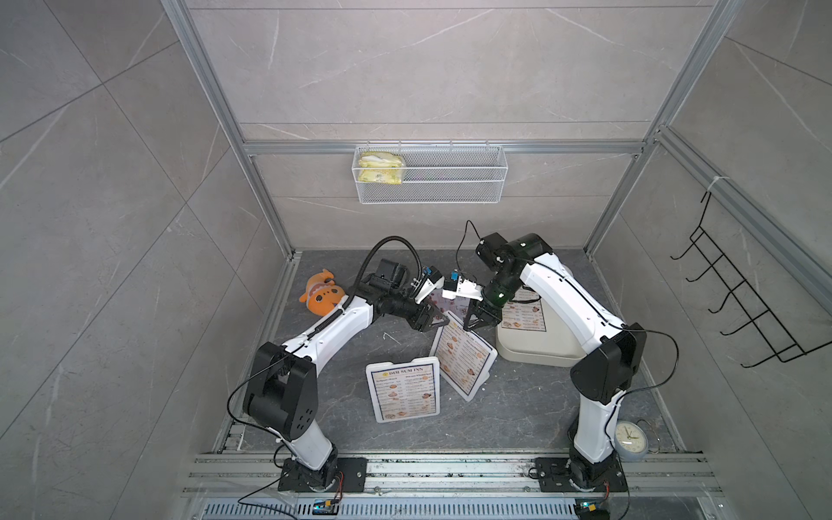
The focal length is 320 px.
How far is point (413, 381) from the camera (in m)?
0.748
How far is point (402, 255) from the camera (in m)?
1.209
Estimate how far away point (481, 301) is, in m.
0.695
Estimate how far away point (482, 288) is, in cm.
71.1
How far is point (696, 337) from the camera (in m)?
0.798
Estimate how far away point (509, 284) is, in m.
0.656
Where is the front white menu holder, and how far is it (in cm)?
(404, 391), 76.5 cm
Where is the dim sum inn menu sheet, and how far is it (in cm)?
(408, 391), 76.7 cm
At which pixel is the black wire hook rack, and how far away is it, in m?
(700, 237), 0.773 m
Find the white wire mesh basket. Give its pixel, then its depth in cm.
(384, 174), 88.5 cm
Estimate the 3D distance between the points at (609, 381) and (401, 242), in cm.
47.5
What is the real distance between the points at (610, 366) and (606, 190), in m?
0.805
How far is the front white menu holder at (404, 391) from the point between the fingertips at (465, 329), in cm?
21.1
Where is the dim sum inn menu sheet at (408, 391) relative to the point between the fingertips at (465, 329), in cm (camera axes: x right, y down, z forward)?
-13.6, 15.3, 0.3
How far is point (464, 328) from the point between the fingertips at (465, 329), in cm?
1.0
